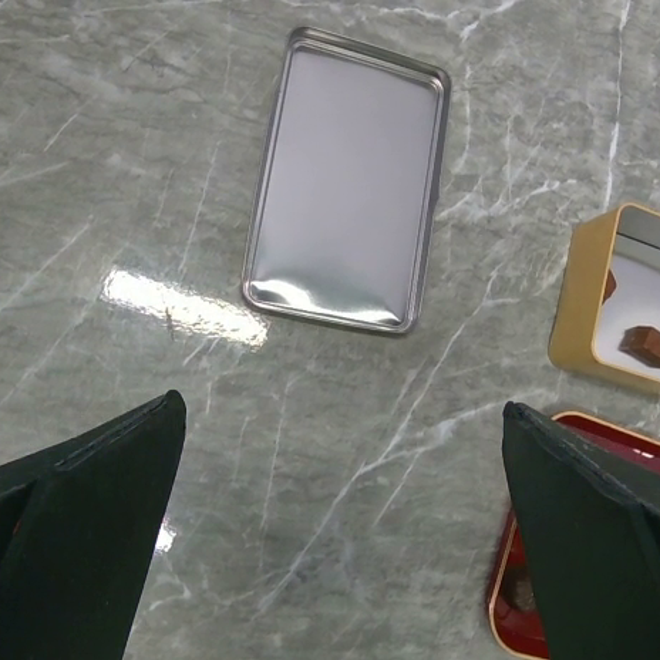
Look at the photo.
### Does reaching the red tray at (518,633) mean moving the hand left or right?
Right

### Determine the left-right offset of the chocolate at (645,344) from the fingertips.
21.2 centimeters right

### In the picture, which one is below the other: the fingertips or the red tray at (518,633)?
The red tray at (518,633)

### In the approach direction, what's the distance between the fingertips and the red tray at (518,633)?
0.9 centimeters

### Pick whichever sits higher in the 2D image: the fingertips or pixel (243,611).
The fingertips

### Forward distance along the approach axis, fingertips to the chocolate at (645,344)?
18.3 centimeters

